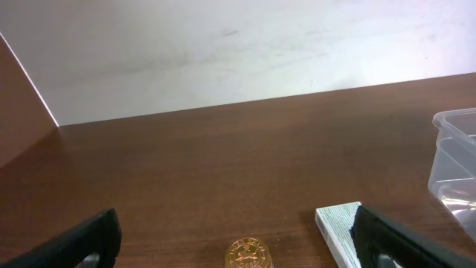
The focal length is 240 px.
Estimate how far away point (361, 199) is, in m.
0.302
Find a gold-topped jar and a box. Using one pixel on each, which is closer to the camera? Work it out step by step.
Gold-topped jar: pixel (248, 255), depth ≈ 20.5 cm
Box: pixel (338, 232), depth ≈ 23.8 cm
Compare the depths: 20.5 < 23.8
Answer: gold-topped jar
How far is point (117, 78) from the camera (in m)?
0.597
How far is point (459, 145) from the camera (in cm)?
23.3
